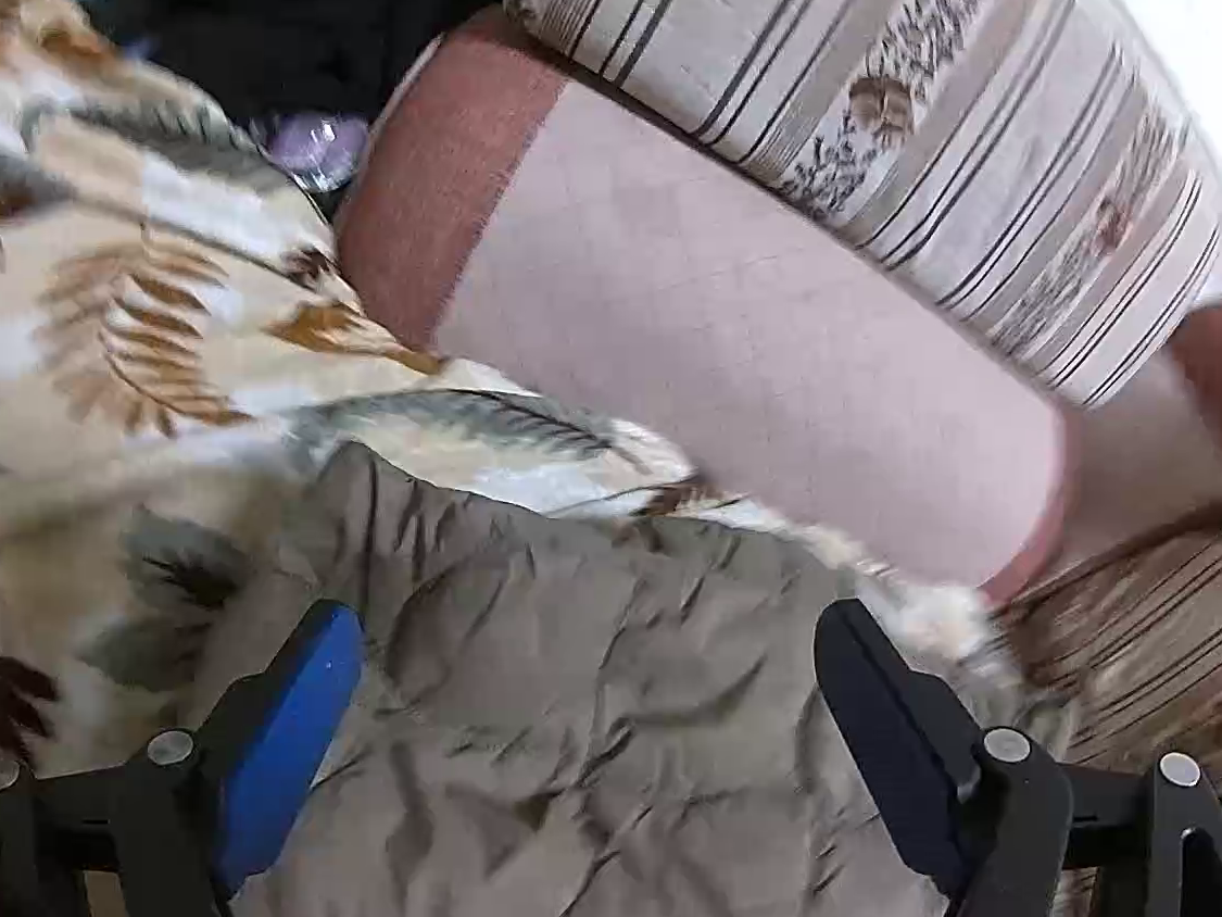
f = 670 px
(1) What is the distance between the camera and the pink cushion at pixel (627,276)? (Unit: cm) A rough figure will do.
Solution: 45
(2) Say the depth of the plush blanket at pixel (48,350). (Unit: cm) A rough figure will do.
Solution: 27
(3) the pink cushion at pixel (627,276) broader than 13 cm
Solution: yes
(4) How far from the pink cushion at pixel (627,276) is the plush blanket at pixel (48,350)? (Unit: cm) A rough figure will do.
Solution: 37
